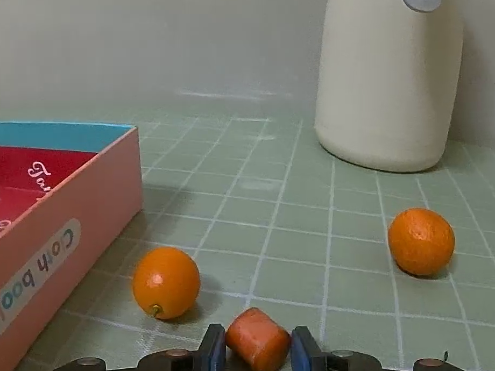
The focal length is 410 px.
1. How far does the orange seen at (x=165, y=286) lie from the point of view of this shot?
about 16.8 centimeters
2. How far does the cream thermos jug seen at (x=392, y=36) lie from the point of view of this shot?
about 27.0 centimeters
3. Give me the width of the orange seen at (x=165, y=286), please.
about 3.0 centimeters
